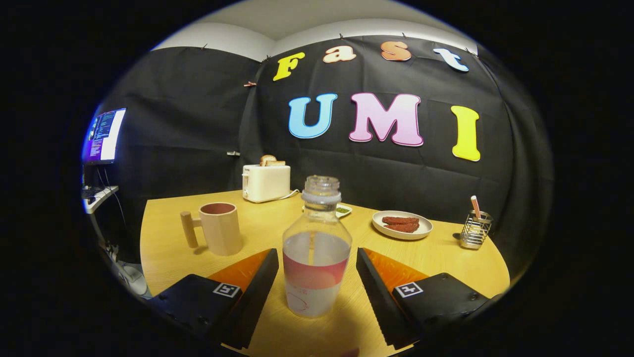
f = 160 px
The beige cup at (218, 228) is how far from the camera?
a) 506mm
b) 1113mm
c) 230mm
c)
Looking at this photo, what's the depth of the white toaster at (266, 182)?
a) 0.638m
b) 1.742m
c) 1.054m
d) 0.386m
a)
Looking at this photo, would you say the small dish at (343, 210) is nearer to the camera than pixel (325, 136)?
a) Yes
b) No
a)
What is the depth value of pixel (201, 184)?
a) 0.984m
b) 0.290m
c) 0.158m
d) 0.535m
a)
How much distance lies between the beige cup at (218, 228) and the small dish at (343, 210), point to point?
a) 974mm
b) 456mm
b)
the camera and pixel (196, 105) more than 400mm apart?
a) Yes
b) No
a)
